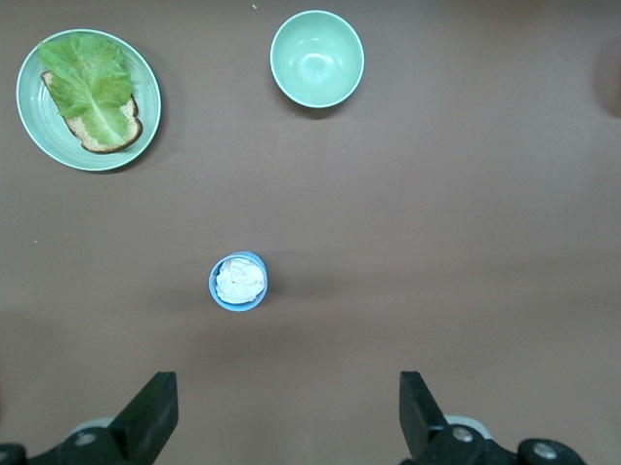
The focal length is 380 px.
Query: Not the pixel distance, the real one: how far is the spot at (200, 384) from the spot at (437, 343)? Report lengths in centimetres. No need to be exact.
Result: 41 centimetres
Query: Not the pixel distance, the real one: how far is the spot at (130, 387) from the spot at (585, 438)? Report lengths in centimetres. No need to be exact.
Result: 83 centimetres
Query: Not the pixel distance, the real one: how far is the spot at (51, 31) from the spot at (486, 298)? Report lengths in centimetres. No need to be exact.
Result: 81 centimetres
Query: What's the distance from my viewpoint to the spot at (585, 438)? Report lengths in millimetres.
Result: 701 millimetres
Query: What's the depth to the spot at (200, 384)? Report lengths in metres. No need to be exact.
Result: 0.63 metres
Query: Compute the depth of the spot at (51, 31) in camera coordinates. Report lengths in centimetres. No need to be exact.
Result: 56 centimetres
